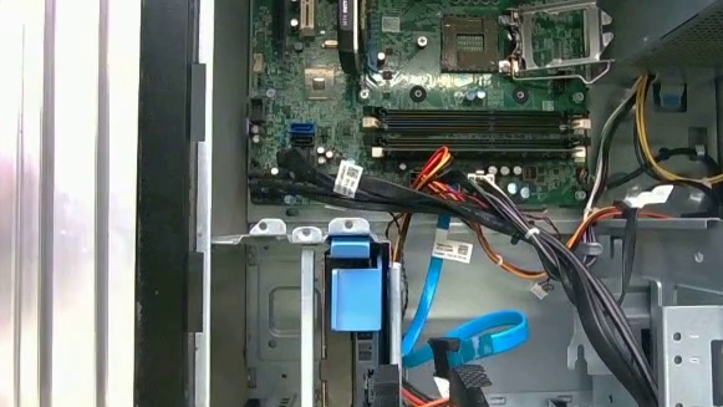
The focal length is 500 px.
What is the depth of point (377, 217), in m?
0.35
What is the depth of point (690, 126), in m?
0.38
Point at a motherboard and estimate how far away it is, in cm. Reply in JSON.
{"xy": [416, 25], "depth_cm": 36.1}
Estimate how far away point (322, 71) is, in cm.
35.5
